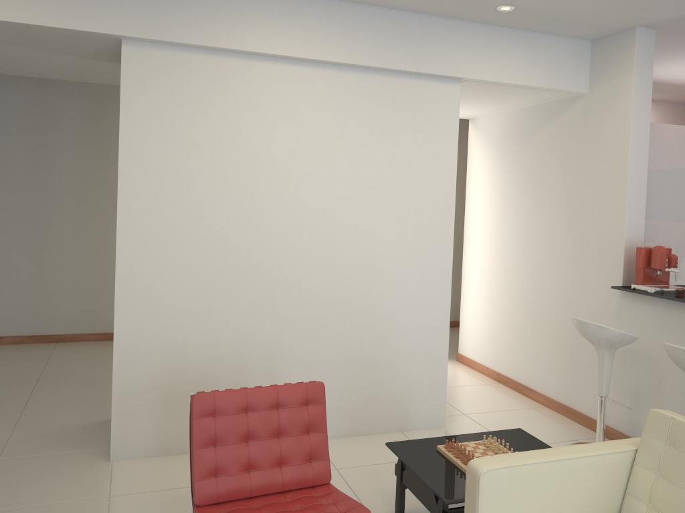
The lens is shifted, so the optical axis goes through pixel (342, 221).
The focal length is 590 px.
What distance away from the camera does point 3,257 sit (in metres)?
6.68

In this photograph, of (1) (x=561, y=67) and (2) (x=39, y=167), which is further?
(2) (x=39, y=167)

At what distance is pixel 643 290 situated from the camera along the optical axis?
4.30 m

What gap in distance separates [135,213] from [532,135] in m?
3.69

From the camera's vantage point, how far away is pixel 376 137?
14.5ft

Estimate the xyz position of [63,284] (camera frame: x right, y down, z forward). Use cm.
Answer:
(-325, 74, 690)

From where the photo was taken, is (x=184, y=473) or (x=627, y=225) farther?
(x=627, y=225)

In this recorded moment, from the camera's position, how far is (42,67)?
4799 millimetres

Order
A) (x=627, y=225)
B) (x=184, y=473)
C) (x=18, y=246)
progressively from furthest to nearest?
(x=18, y=246) > (x=627, y=225) > (x=184, y=473)

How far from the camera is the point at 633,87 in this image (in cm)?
451

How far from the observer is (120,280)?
3.87 metres

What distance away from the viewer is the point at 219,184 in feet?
13.3

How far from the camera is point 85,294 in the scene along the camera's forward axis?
22.9 ft

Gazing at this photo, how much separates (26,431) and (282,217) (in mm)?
2452

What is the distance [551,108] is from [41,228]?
18.5 feet

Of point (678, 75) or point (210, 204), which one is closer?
point (210, 204)

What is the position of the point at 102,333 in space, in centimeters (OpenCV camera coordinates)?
(-286, 134, 705)

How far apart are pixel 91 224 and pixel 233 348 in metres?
3.69

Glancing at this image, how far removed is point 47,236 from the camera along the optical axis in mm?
6818

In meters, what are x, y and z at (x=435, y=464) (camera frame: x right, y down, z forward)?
(0.49, 1.27, 3.09)

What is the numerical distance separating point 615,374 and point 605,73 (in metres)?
2.39

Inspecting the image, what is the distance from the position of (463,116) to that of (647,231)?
2.37 m

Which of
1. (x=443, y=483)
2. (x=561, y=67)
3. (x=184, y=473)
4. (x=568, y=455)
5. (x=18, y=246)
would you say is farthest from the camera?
(x=18, y=246)
